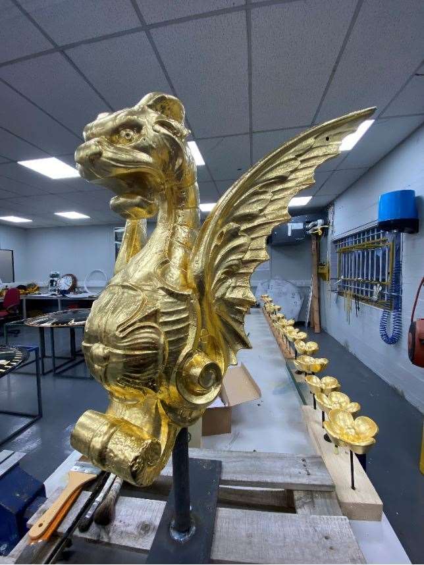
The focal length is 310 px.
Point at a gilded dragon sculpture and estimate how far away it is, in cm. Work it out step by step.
Location: (176, 276)
Endpoints: (121, 477), (182, 105)
Size in the image = sqrt((182 - 121)^2 + (477 - 105)^2) = 377 px
Real size: about 67.0 cm
Distance = focal length * real size / size in the image = 310 * 67.0 / 377 = 55.1 cm
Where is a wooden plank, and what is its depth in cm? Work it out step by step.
Location: (235, 534)
Endpoints: (64, 521), (359, 547)
Size in the image = sqrt((359 - 64)^2 + (547 - 521)^2) = 296 px
Real size: about 55.2 cm
Distance = focal length * real size / size in the image = 310 * 55.2 / 296 = 57.8 cm
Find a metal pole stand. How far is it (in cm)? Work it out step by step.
Location: (185, 513)
Endpoints: (179, 562), (185, 427)
Size in the image = sqrt((185 - 179)^2 + (562 - 427)^2) = 135 px
Real size: about 25.2 cm
Distance = focal length * real size / size in the image = 310 * 25.2 / 135 = 57.9 cm
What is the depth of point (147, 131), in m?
0.539
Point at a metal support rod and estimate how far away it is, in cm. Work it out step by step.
Location: (182, 483)
Endpoints: (182, 429), (182, 533)
Size in the image = 533 - 429 = 104 px
Real size: about 19.4 cm
Distance = focal length * real size / size in the image = 310 * 19.4 / 104 = 57.8 cm
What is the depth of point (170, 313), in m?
0.522
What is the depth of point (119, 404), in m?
0.541
